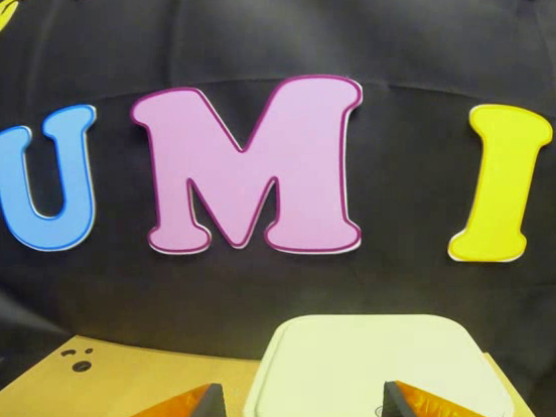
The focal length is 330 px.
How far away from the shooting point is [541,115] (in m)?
0.38

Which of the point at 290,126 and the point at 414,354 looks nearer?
the point at 414,354

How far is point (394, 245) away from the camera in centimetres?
49.6

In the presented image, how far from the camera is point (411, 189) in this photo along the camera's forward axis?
0.46 metres

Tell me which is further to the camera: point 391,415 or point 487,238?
point 487,238

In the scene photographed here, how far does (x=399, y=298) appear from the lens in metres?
0.53

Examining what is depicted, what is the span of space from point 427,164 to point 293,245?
0.844 feet

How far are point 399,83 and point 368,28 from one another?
11.2 centimetres

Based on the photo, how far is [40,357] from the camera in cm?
65.0

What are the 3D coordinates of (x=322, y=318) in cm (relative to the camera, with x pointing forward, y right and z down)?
(33.2, 4.9, 13.7)

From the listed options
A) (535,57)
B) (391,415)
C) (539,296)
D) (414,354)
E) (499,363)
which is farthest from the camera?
(499,363)

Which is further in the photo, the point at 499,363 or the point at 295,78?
the point at 499,363

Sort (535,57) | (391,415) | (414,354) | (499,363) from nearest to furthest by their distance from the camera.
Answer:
1. (391,415)
2. (414,354)
3. (535,57)
4. (499,363)

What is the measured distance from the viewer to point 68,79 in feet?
1.52

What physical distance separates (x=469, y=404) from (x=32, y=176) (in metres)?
0.77

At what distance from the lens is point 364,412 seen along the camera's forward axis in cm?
17.2

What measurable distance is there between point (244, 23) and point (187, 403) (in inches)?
20.95

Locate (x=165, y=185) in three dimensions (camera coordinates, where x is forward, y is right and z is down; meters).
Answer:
(0.506, -0.184, -0.046)

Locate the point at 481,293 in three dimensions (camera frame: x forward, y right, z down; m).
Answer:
(0.500, 0.386, 0.171)

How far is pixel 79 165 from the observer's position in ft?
1.65

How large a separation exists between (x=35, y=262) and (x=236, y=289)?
50.3 cm

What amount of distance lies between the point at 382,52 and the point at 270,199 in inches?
12.31

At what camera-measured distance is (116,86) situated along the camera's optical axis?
46.7 cm
